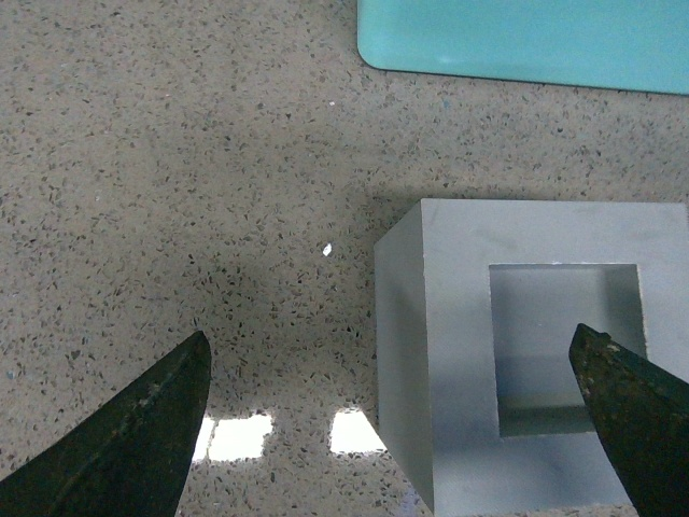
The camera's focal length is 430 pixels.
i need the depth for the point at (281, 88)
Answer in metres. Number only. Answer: 0.208
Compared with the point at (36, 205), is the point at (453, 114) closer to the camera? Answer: no
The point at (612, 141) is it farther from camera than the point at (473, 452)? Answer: yes
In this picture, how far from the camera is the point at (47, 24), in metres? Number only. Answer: 0.200
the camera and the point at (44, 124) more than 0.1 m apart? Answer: yes
